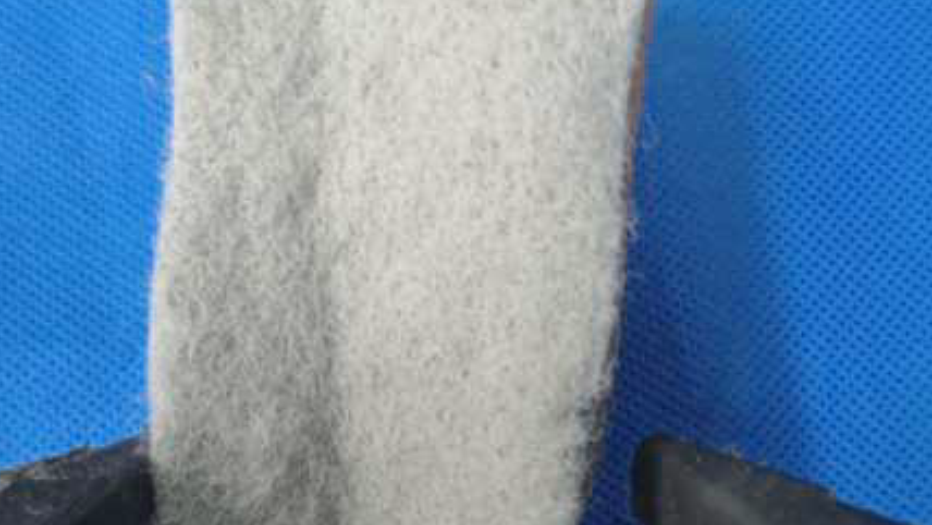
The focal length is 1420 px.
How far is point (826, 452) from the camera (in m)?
0.184
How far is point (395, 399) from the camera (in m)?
0.159
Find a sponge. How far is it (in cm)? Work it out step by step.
Pixel: (406, 64)
Opposite edges: (150, 334), (608, 376)
Size in the image = √((608 - 150)² + (376 - 334)²) = 460 px
Real size ≈ 5.0 cm
Distance = focal length × real size / size in the image = 1420 × 5.0 / 460 = 15.4 cm
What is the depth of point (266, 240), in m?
0.158
